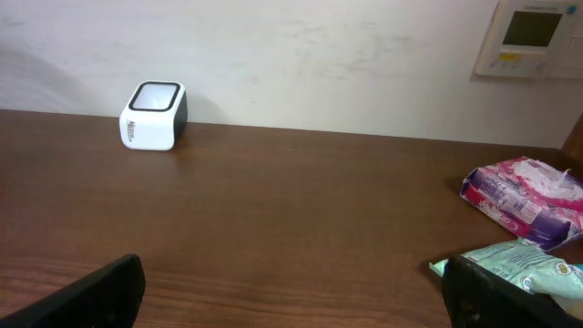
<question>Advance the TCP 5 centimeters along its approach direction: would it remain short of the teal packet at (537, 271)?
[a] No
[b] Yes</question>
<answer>b</answer>
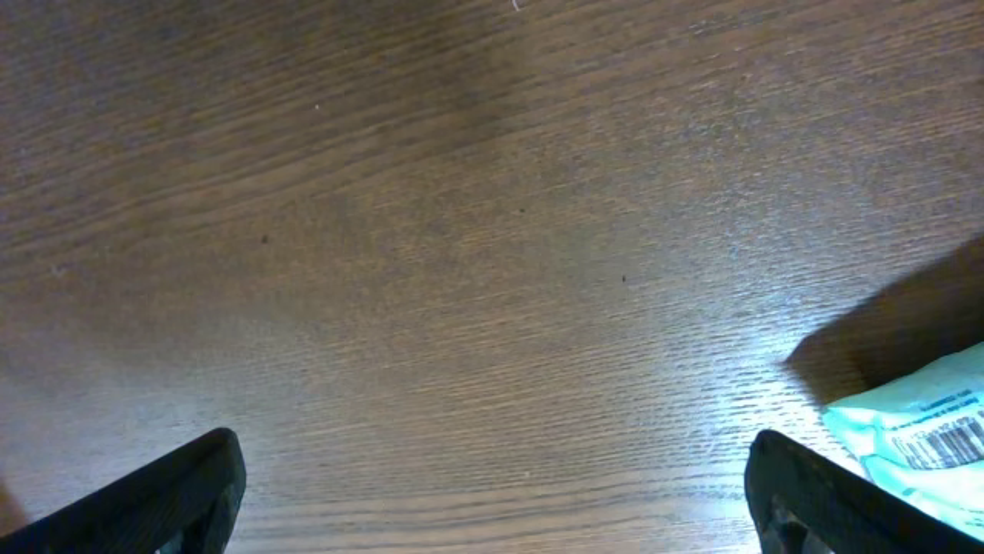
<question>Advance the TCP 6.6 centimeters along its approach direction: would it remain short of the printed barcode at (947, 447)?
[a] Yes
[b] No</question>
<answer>b</answer>
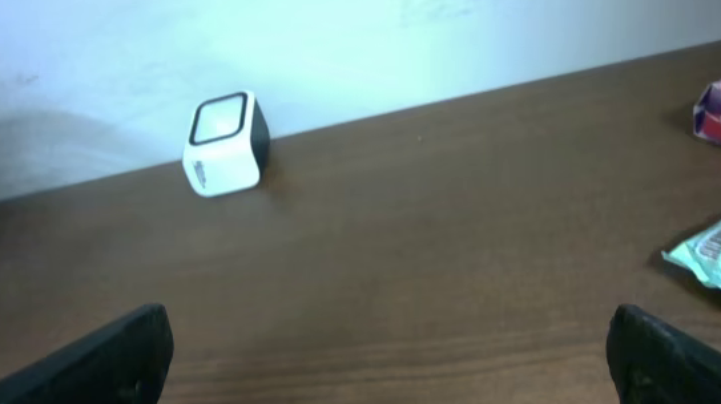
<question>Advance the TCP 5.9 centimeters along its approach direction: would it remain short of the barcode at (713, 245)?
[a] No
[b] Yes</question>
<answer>b</answer>
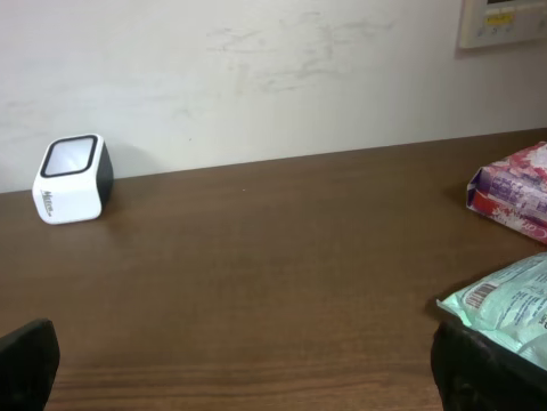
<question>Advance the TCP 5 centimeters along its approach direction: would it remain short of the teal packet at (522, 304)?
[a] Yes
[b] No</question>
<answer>a</answer>
